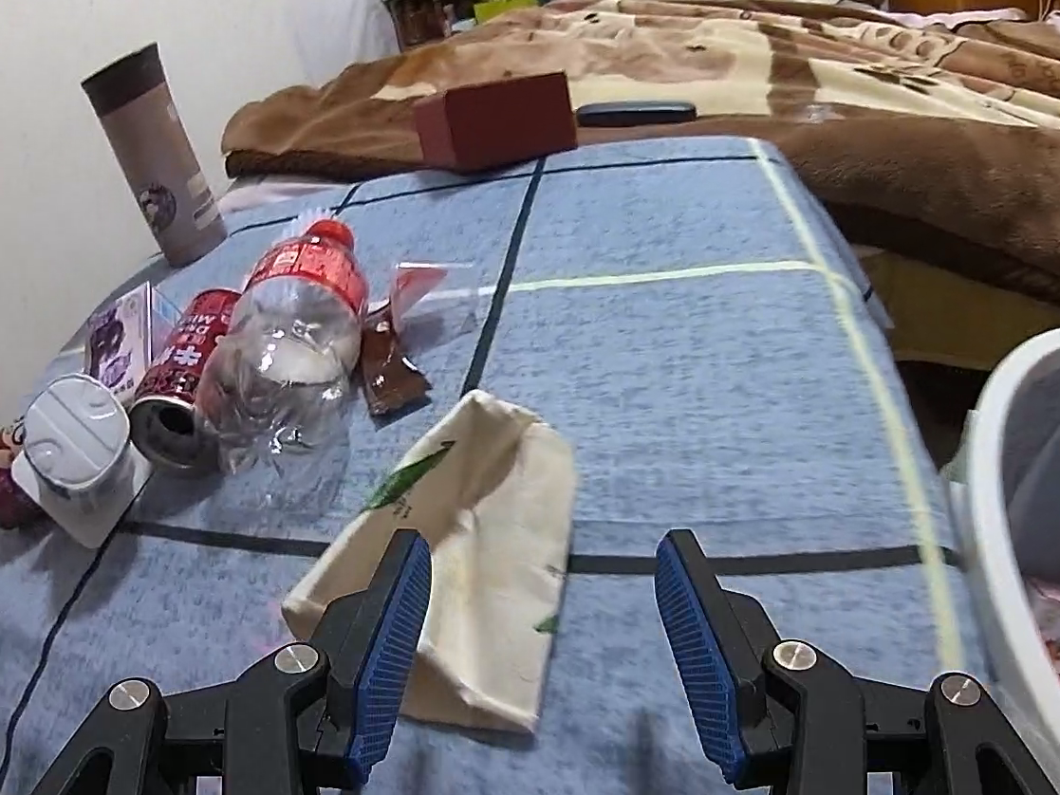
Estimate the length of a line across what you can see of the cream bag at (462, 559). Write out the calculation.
Actual size ~ 5.8 cm
Edges: (373, 494), (555, 627)
Size in the image = sqrt((555 - 373)**2 + (627 - 494)**2) = 225 px
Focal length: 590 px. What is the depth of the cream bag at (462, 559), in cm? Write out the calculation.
Depth = focal length * actual size / size in the image = 590 * 5.8 / 225 = 15.2 cm
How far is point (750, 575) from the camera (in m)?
0.152
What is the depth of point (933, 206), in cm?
45.0
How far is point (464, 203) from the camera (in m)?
0.383
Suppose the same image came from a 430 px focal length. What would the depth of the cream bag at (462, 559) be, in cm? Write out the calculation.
Depth = focal length * actual size / size in the image = 430 * 5.8 / 225 = 11.1 cm
